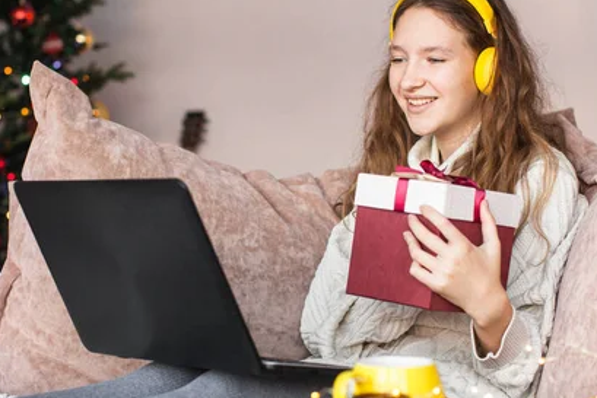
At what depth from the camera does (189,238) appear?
47.6 inches

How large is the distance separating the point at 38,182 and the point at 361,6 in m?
2.97

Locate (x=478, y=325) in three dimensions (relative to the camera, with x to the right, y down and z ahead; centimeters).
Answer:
(25, 17, 148)

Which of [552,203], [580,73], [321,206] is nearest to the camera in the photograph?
[552,203]

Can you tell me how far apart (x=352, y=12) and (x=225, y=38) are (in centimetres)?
55

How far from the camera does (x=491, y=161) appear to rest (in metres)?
1.74

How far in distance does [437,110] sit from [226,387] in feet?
2.06

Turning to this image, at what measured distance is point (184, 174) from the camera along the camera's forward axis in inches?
74.9

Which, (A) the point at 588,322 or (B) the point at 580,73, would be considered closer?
(A) the point at 588,322

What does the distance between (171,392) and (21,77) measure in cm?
226

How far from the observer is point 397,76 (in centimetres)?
182

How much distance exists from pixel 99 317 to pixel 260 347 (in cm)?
37

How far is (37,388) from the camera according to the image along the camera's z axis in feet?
6.15

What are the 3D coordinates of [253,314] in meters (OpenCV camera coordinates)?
(-0.08, 0.20, 1.83)

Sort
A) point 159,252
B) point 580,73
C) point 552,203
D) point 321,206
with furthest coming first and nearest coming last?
point 580,73
point 321,206
point 552,203
point 159,252

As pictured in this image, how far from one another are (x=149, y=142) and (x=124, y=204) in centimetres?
67

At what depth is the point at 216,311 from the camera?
1.25 meters

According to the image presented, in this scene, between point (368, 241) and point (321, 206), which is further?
point (321, 206)

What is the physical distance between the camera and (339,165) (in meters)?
4.27

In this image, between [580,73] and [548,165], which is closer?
[548,165]

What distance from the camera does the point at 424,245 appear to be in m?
1.41

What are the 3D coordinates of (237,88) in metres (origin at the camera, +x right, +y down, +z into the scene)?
(-0.25, -0.45, 4.41)

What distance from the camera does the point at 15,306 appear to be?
1.94 metres
